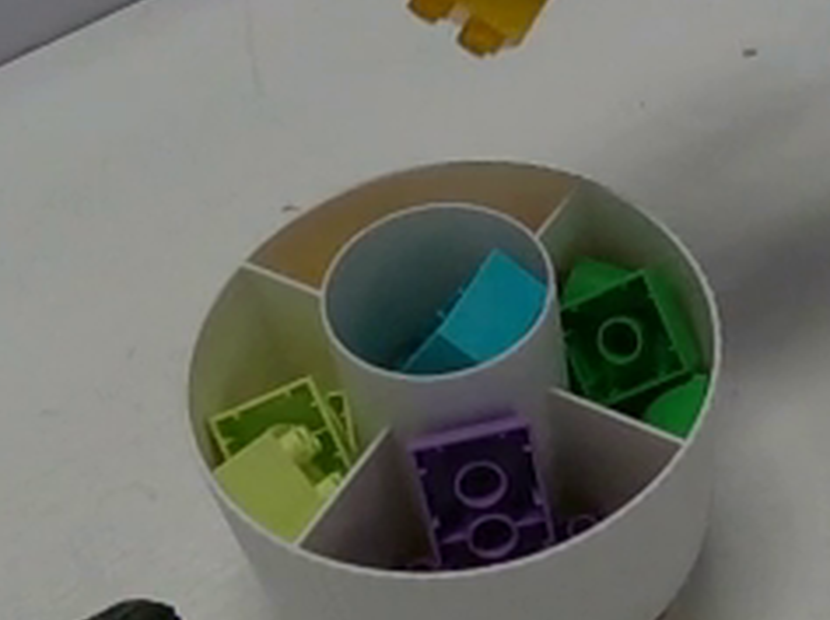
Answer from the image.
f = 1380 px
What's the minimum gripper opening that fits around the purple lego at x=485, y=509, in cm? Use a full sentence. Width-wise, the purple lego at x=485, y=509 comes in at 3.1 cm.
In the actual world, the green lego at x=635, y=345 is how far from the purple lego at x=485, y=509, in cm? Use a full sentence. The vector from the green lego at x=635, y=345 to the purple lego at x=485, y=509 has a length of 7.7 cm.
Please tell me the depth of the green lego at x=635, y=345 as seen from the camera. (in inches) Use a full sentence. From the lens, the green lego at x=635, y=345 is about 15.9 in away.
